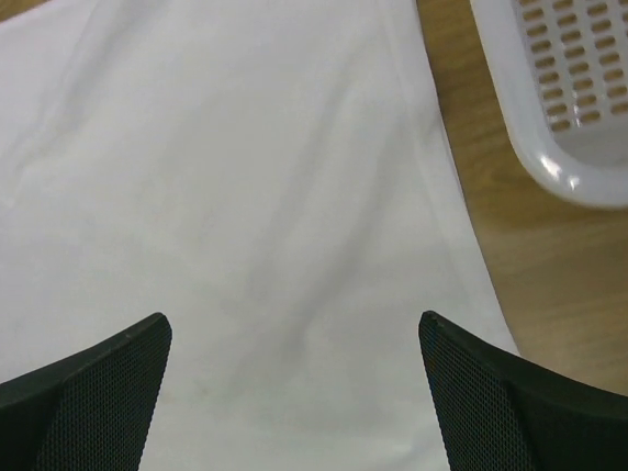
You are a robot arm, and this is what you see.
To slide the basket at (573, 68) to the horizontal centre of the photo, which way should it move, left or right? Left.
Viewed in portrait after an anticlockwise quarter-turn, does the basket at (573, 68) lie toward the top or bottom? Top.
